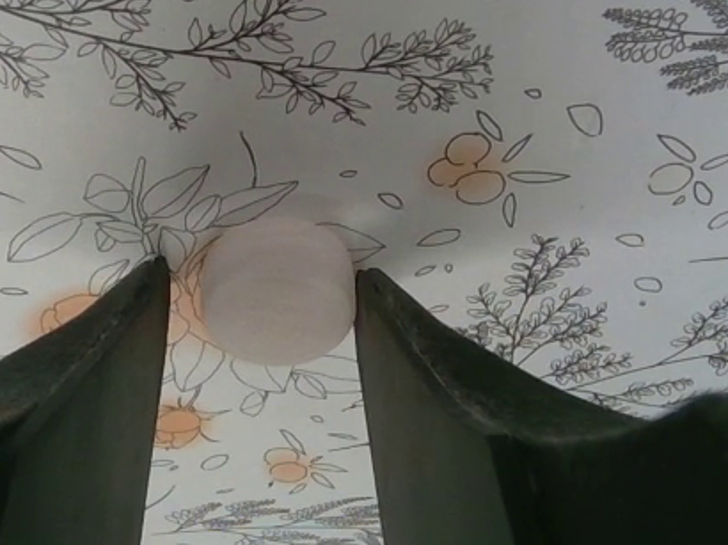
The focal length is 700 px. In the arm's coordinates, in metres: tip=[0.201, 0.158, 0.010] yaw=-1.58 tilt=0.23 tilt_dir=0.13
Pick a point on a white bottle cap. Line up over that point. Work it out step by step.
White bottle cap: pixel (274, 290)
Spot straight below the gripper: (259, 278)
Gap right in the image ≈ 0.003 m
Gap up in the image ≈ 0.004 m
Image right, in the arm's axes = (cos(yaw), sin(yaw)) = (cos(-1.58), sin(-1.58)) = (-0.009, -1.000)
Image up, in the arm's axes = (-sin(yaw), cos(yaw)) = (1.000, -0.009)
Move = gap right × image right + gap up × image up = 0.003 × (-0.009, -1.000) + 0.004 × (1.000, -0.009) = (0.004, -0.003) m
Target = tip + move = (0.201, 0.158) + (0.004, -0.003) = (0.205, 0.155) m
Length of the move = √(0.004² + (-0.003)²) = 0.005 m
Lined up before the move (within 0.02 m)? 0.005 < 0.02, so yes
